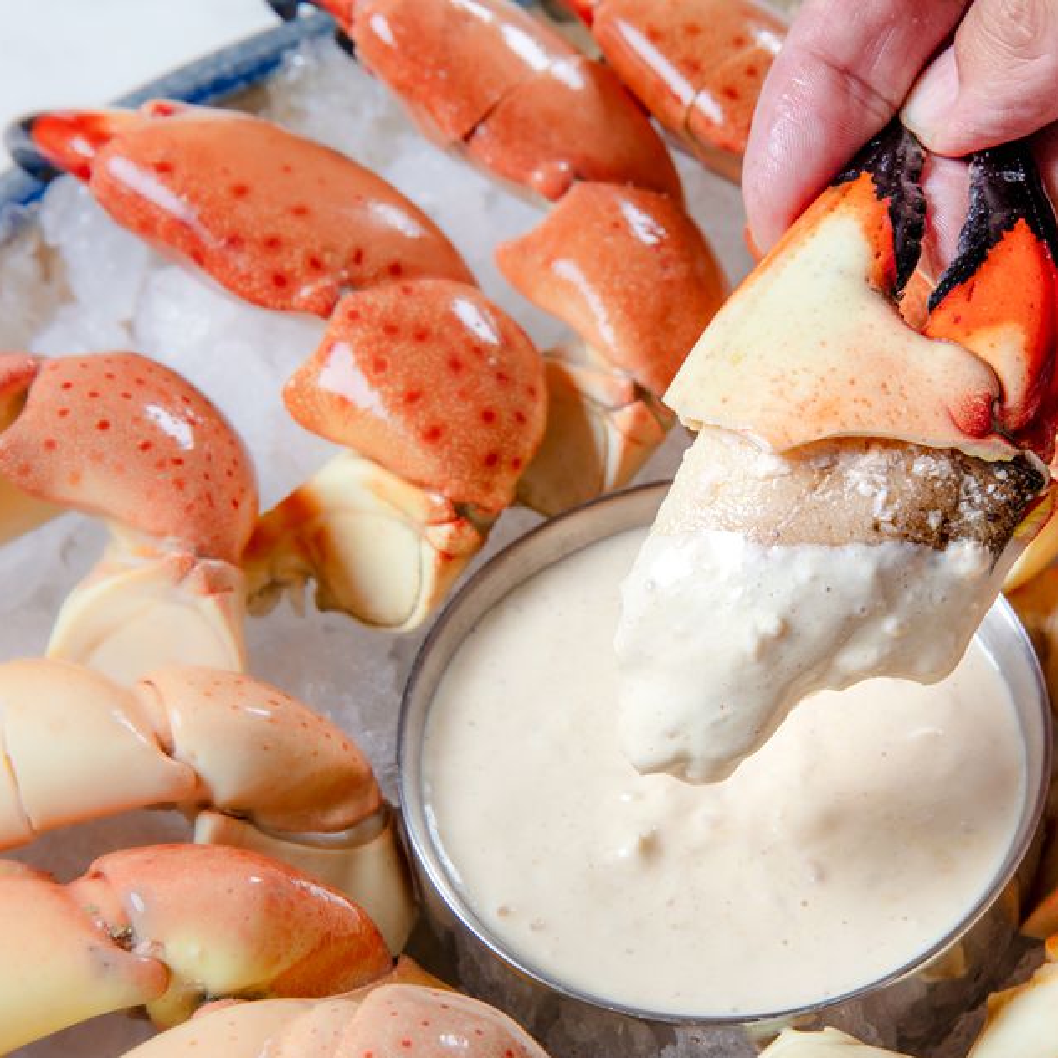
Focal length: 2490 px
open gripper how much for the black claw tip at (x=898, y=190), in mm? 14 millimetres
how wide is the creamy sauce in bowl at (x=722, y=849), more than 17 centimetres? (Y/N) N
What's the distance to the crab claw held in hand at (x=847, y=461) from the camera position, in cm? 35.8 centimetres
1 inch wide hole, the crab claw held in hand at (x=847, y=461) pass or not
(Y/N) N
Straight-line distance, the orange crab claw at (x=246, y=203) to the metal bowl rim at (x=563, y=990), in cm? 15.7 centimetres
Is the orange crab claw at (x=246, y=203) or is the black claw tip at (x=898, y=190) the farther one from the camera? the orange crab claw
